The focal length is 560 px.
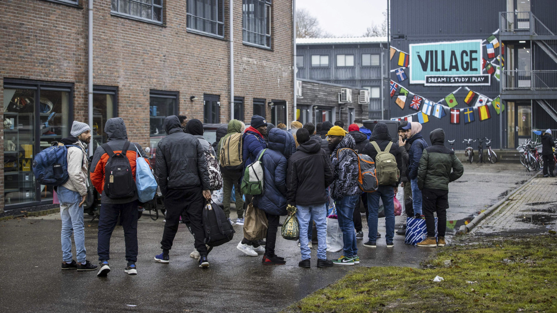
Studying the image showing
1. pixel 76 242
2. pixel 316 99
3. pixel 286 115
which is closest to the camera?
pixel 76 242

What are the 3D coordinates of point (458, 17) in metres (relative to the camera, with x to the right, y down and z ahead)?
(11.79, -9.11, 36.81)

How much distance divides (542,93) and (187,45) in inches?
951

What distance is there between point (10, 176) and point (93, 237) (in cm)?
379

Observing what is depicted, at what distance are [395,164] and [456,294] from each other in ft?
10.6

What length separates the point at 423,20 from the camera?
122ft

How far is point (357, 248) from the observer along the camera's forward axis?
338 inches

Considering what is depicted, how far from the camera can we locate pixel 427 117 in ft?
121

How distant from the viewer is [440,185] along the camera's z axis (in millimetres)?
8633

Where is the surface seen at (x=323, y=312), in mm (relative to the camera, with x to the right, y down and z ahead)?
(428, 1496, 5383)

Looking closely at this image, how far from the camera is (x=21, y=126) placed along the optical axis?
12102mm

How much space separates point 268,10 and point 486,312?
17726 mm

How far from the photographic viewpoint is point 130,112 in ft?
48.0

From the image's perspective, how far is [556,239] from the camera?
903 cm

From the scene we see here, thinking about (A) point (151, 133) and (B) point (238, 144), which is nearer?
(B) point (238, 144)

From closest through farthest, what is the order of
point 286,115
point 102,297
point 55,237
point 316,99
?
point 102,297
point 55,237
point 286,115
point 316,99

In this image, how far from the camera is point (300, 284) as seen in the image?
650 centimetres

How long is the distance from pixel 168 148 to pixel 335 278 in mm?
2625

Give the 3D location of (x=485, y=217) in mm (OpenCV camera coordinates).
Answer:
(4453, 1320, 12117)

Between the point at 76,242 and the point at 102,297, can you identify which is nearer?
the point at 102,297

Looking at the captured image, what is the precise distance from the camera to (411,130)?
31.5 feet

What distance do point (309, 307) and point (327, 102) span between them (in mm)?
24937

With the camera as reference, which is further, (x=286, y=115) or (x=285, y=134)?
(x=286, y=115)
